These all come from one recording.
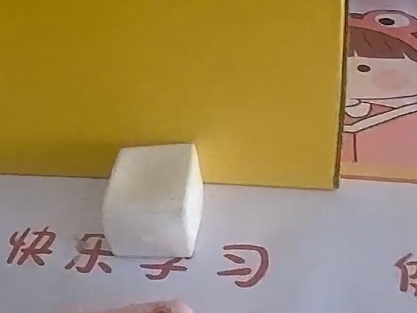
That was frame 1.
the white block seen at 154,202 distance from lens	9.6 in
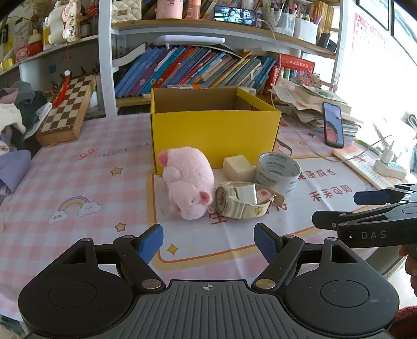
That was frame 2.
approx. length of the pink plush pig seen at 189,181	4.0 in
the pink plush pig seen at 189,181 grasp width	2.6 in
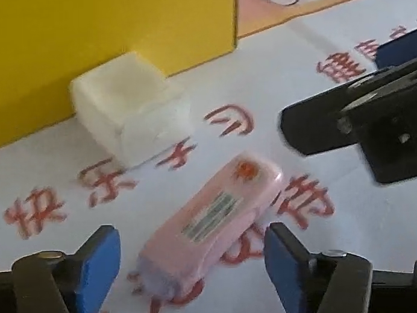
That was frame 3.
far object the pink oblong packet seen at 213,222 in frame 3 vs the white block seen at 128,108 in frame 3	the white block
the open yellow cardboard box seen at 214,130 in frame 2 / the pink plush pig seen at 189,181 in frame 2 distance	4.5 in
